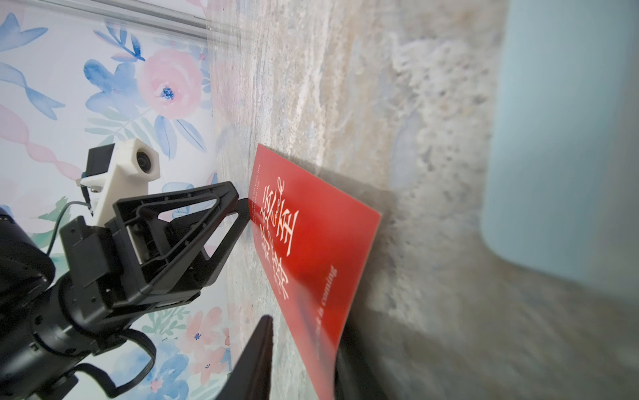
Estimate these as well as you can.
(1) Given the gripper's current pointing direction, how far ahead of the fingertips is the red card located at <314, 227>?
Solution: Along the tool axis, the red card located at <314, 227> sits beyond the tool tip by 1.7 cm.
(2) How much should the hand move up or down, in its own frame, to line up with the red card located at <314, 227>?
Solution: In the gripper's own frame, the vertical correction needed to align with the red card located at <314, 227> is 3.6 cm up.
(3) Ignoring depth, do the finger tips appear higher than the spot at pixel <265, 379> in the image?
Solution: Yes.
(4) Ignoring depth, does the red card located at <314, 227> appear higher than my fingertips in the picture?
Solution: Yes.
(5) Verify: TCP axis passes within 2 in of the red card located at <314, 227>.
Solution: Yes
